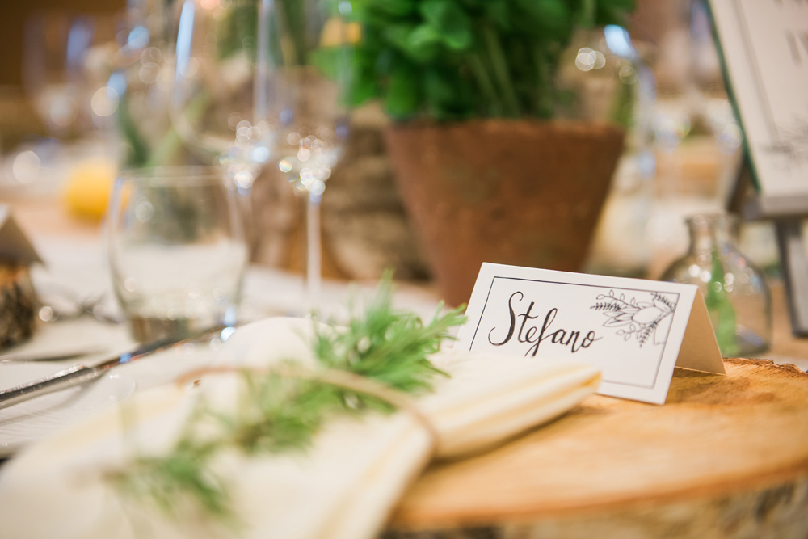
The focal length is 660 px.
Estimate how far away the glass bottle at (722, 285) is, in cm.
54.5
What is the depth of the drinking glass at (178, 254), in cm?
60.0
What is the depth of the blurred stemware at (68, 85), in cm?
164.1
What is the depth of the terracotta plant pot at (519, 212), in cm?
65.7
